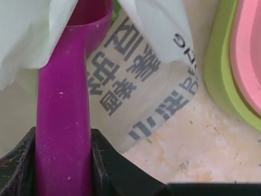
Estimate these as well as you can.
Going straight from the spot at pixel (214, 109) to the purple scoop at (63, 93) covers 256 mm.
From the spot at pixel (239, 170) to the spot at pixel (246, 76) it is 143 mm.
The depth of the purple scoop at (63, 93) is 118 mm.
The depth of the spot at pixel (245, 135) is 351 mm.
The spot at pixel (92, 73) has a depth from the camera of 167 mm.
